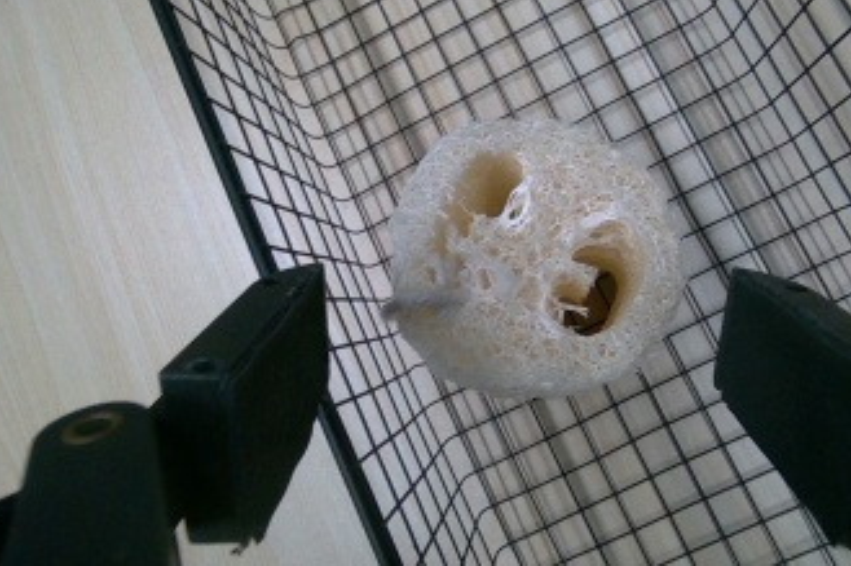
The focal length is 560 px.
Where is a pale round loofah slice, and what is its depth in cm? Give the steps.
Pixel: (534, 277)
Endpoints: (392, 252), (678, 267)
Span in pixels = √((678 − 392)² + (267 − 252)²) = 286 px
Physical span ≈ 5.7 cm
Distance from the camera = focal length × physical span ÷ span in pixels = 560 × 5.7 ÷ 286 = 11.2 cm
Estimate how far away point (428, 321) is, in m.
0.111
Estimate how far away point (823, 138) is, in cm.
18.3
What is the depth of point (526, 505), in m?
0.188
